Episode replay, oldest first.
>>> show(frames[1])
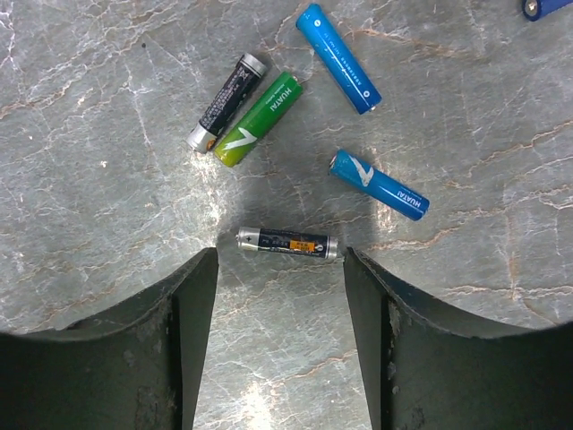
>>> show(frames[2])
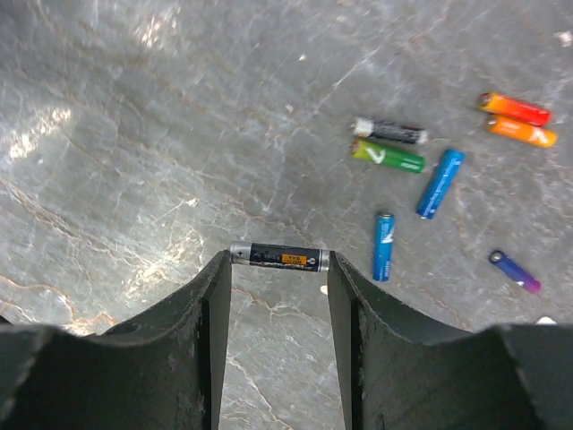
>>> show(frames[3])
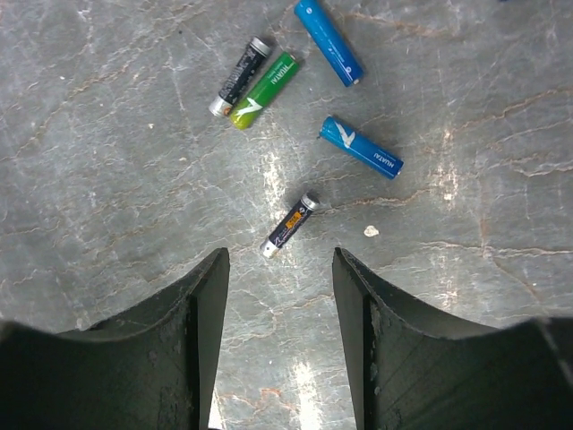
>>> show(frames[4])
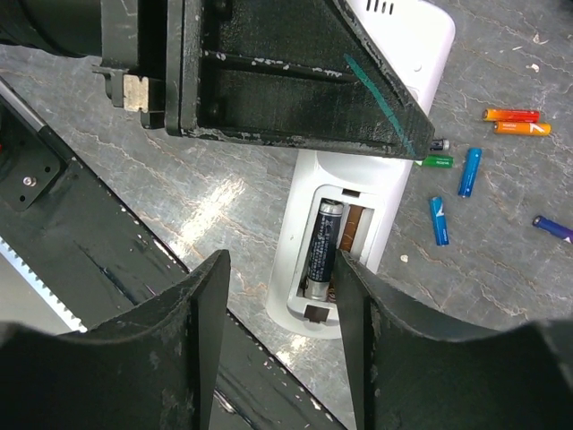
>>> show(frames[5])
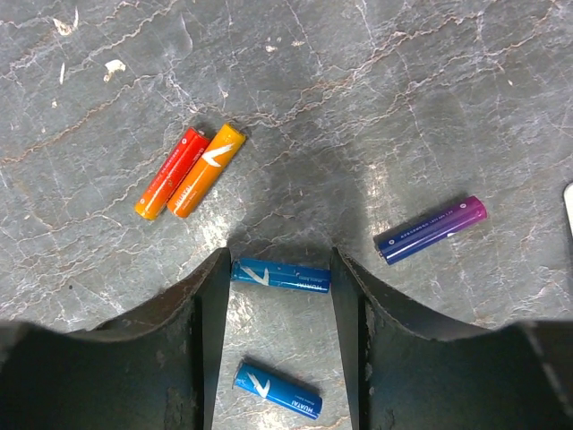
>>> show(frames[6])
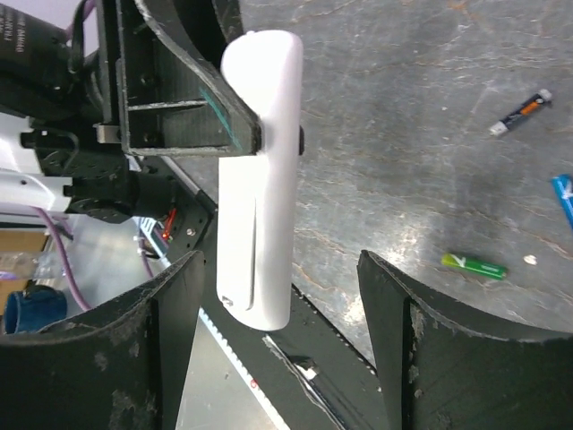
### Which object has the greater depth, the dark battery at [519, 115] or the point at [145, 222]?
the point at [145, 222]

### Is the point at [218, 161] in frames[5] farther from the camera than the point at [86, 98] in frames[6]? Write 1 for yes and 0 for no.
0

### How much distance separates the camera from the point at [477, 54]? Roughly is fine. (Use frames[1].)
13 cm

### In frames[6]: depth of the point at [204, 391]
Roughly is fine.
44 cm

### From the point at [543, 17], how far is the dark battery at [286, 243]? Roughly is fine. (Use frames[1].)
12 cm

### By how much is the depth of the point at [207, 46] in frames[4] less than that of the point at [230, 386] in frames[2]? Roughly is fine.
13 cm

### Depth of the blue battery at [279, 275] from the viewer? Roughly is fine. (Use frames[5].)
15 cm

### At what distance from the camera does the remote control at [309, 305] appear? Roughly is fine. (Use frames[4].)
15 cm

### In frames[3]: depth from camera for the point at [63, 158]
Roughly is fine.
22 cm

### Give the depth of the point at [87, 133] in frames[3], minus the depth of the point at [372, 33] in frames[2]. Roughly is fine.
3 cm

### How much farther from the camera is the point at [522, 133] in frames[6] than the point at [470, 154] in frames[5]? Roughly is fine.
12 cm

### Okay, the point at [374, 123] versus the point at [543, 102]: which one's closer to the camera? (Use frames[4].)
the point at [374, 123]

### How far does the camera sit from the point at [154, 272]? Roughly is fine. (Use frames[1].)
16 cm

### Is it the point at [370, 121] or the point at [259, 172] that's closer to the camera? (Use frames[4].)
the point at [370, 121]

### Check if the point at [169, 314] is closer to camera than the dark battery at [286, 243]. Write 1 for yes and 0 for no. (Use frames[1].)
1

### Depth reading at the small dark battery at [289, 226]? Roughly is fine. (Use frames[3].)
18 cm

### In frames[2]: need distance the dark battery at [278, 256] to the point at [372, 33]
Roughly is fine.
13 cm

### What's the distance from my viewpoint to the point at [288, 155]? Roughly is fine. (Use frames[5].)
14 cm

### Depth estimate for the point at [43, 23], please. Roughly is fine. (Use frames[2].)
16 cm

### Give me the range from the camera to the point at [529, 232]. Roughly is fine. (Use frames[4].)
30 cm

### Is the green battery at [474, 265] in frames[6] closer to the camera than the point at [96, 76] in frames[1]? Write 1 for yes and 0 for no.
0

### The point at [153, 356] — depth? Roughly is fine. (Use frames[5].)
6 cm

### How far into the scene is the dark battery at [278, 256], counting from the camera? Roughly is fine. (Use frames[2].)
14 cm

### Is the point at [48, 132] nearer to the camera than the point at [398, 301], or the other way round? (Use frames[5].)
the point at [398, 301]

